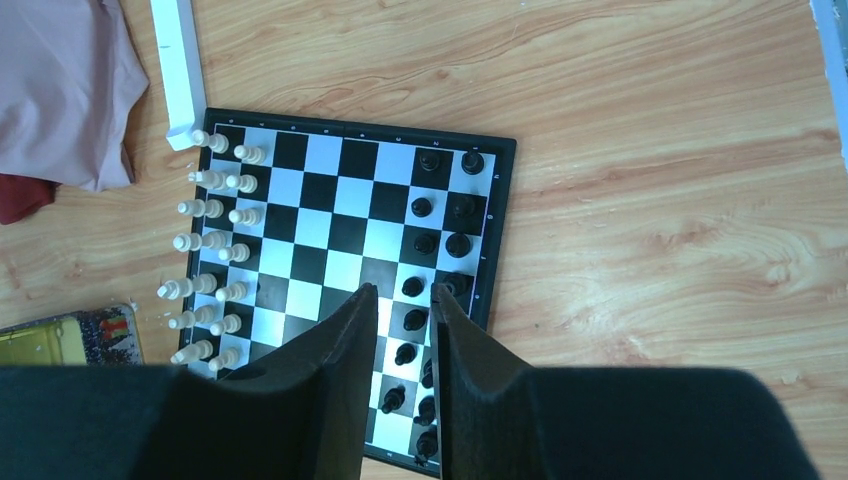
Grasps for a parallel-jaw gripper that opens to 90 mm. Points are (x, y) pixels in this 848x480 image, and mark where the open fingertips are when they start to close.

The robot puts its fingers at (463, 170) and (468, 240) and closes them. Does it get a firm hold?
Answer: No

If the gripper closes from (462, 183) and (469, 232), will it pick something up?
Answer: Yes

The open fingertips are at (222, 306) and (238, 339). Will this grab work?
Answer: Yes

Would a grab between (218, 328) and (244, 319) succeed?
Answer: Yes

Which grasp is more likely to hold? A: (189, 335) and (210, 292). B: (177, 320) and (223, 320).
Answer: B

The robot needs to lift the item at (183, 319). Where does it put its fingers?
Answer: [[192, 303], [205, 329]]

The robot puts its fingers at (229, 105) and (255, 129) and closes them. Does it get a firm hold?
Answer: No

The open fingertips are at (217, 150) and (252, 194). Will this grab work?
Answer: No

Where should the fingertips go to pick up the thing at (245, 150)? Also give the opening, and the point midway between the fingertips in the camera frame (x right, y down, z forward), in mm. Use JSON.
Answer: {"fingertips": [[243, 142], [265, 168]], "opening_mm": 31, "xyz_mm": [-145, -71, 374]}

